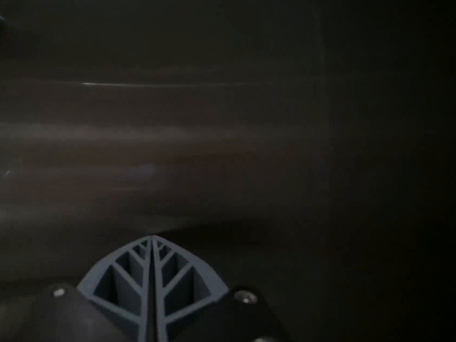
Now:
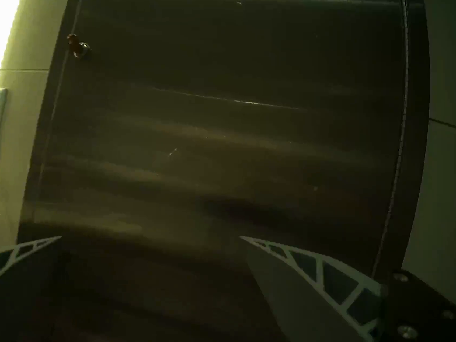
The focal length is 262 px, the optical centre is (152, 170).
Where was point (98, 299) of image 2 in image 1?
out of view
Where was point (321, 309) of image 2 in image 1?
on the gripper
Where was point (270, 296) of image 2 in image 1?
on the gripper
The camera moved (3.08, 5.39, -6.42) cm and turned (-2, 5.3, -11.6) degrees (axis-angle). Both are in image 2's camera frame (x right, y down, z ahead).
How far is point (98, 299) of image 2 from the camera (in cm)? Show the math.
Same point in image 1: out of view, so can't triangulate
Estimated depth ≈ 31.5 cm
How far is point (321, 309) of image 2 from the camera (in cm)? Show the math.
Same point in image 1: it moves with the camera, so can't triangulate
Estimated depth ≈ 6.3 cm
